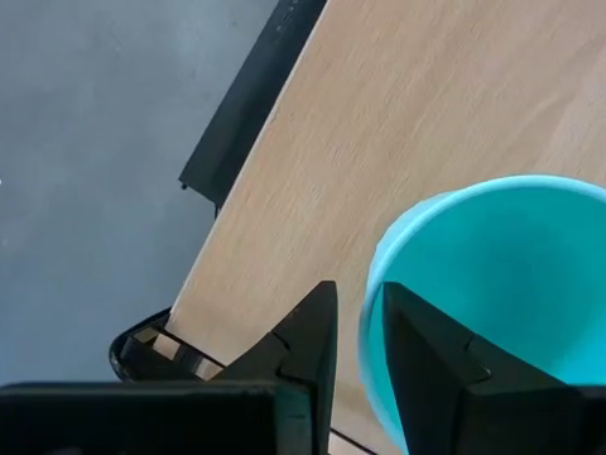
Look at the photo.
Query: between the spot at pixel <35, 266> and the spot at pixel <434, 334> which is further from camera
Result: The spot at pixel <35, 266>
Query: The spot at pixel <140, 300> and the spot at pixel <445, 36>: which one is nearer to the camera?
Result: The spot at pixel <445, 36>
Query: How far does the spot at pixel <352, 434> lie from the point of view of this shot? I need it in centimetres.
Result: ~21 centimeters
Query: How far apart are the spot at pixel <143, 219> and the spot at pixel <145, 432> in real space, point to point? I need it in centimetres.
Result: ~134 centimeters
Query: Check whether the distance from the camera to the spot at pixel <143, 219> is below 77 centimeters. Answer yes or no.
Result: No
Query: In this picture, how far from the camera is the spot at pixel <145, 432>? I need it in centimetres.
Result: ~4 centimeters
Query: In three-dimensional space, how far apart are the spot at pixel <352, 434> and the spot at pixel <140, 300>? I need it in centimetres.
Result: ~122 centimeters
